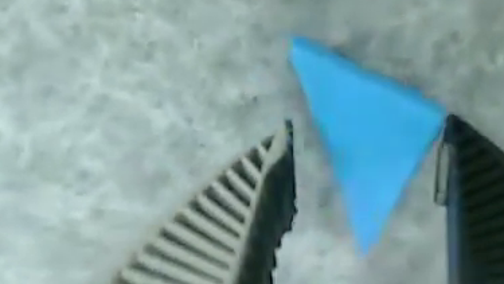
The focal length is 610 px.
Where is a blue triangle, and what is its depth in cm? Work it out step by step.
Pixel: (364, 119)
Edges: (326, 146), (441, 105)
Size in pixels = sqrt((441 - 326)^2 + (146 - 105)^2) = 122 px
Physical size: about 2.4 cm
Distance = focal length * physical size / size in pixels = 610 * 2.4 / 122 = 12.0 cm
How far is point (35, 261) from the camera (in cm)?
12.9
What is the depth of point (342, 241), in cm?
12.9
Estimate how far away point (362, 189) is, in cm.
12.0
